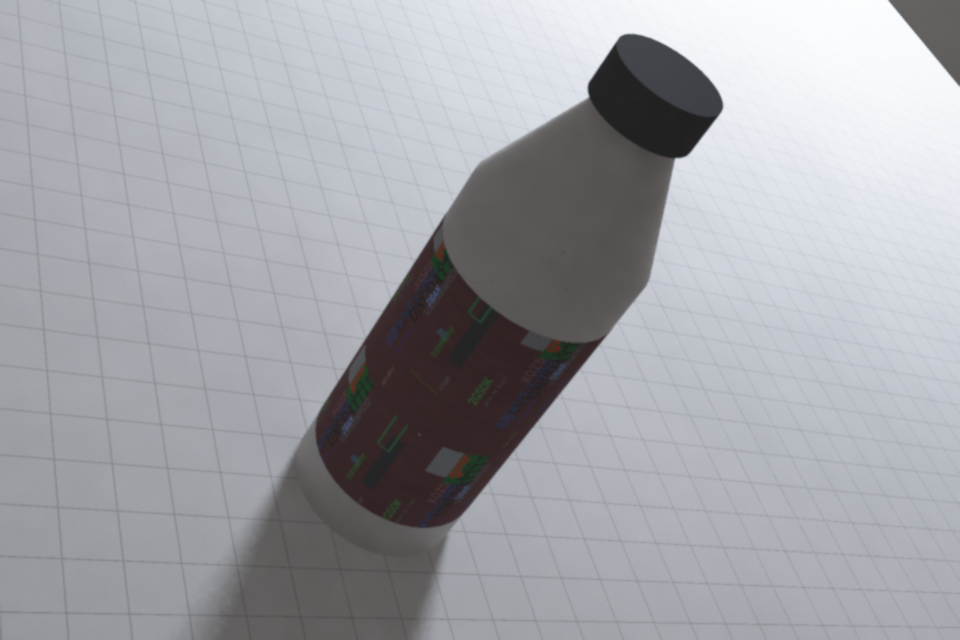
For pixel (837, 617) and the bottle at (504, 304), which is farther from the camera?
pixel (837, 617)
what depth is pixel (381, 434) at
34.6 centimeters
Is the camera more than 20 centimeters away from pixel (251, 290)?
yes
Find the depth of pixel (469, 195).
31.6 centimeters
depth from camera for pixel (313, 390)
40.6 centimeters
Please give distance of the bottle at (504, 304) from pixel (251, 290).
14.0 centimeters
